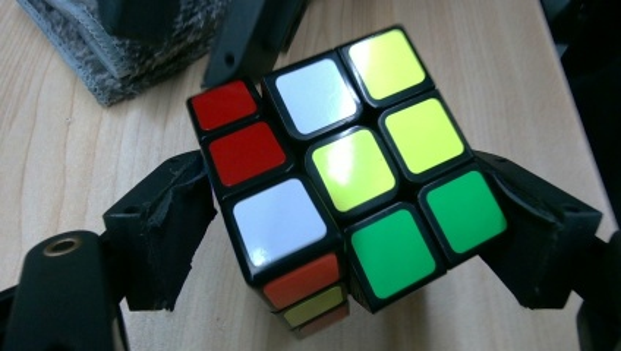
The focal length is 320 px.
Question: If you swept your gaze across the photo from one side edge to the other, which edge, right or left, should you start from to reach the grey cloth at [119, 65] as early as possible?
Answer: Left.

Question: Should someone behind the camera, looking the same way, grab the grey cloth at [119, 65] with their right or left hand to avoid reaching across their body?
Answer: Left.

